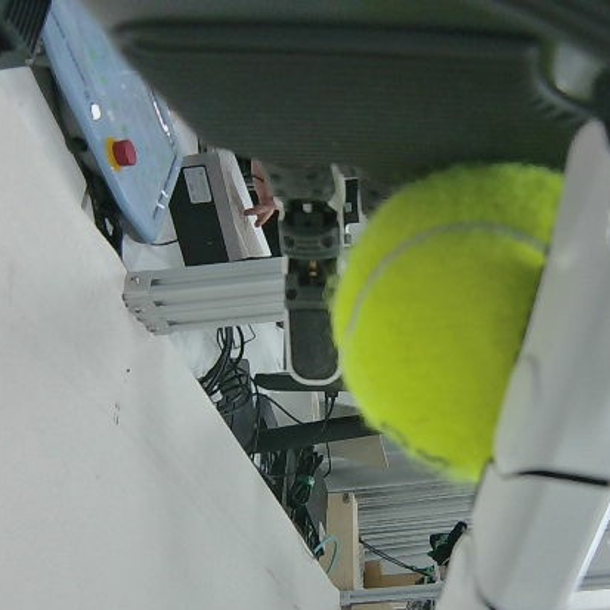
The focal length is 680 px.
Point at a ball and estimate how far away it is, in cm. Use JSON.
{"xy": [439, 281], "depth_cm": 11.2}
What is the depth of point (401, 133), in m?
0.101
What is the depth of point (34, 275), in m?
0.490
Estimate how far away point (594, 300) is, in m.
0.090
